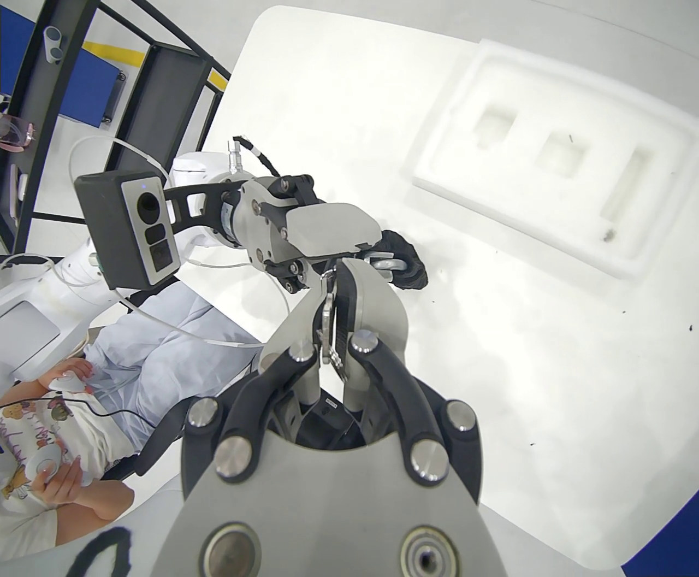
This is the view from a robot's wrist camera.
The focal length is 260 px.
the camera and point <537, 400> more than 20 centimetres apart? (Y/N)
Y.

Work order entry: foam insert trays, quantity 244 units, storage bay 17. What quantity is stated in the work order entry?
244 units

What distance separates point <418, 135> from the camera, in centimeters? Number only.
40.1

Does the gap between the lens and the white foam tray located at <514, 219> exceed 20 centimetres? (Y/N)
Y.

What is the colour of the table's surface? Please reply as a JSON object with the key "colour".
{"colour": "white"}

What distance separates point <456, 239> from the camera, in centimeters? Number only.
38.8

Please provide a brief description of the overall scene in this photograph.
Two robotic grippers meet above a white table, with one viewed from its own wrist and the other reaching in from the left. A white tray with recessed compartments rests on the table. A seated person holding handheld devices is partly visible at the lower left.

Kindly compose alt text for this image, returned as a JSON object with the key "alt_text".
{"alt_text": "Wrist-camera view of a robotic gripper working close to a second robotic arm over a workbench."}

